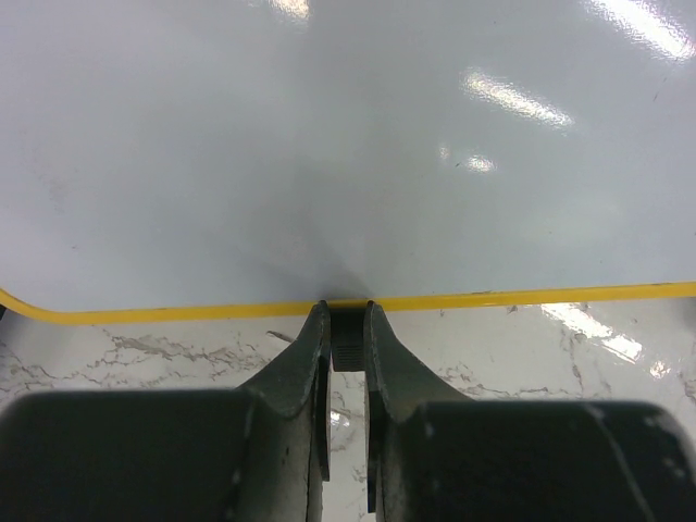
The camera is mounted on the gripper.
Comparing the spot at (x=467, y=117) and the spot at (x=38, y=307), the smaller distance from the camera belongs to the spot at (x=467, y=117).
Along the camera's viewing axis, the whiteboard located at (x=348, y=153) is 4.8 inches out.
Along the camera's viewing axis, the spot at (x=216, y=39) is 4.1 inches out.
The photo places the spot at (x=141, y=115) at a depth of 4.6 inches.
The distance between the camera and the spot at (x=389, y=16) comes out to 4.0 inches.
